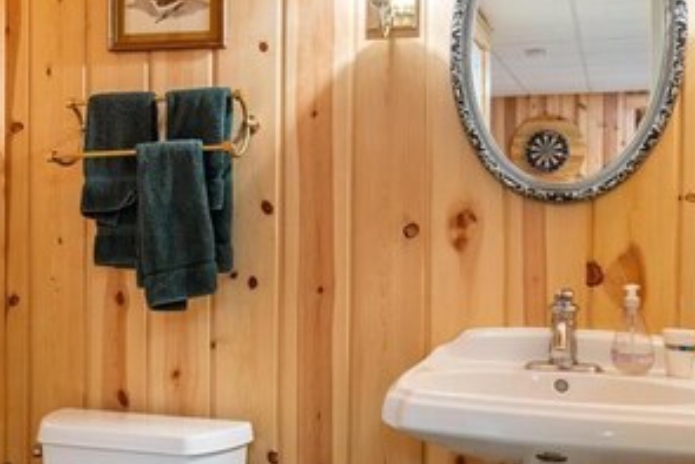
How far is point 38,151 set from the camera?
2.15m

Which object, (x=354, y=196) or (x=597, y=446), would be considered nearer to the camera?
(x=597, y=446)

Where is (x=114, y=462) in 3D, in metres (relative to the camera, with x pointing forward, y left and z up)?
(1.84, 0.53, -0.52)

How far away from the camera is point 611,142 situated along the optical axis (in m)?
1.79

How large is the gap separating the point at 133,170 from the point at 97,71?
0.34 m

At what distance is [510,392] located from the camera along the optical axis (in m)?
1.71

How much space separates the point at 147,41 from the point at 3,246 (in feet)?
2.19

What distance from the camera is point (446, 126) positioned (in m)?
1.89

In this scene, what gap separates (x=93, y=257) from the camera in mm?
2067

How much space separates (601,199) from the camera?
1805 millimetres

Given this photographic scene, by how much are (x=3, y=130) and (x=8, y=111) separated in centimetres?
5

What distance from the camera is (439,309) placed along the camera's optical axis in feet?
6.22

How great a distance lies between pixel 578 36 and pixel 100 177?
114 cm

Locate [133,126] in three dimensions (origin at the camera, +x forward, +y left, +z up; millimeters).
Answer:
(1965, 518, 256)

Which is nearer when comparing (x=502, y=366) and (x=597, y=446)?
(x=597, y=446)

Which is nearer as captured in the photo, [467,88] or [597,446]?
[597,446]

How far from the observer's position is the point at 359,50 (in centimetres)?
194

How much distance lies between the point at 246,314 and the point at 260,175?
1.12ft

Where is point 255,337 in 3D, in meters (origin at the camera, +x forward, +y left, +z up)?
(2.01, 0.23, -0.26)

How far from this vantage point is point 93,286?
211cm

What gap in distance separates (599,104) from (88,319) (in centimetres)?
135
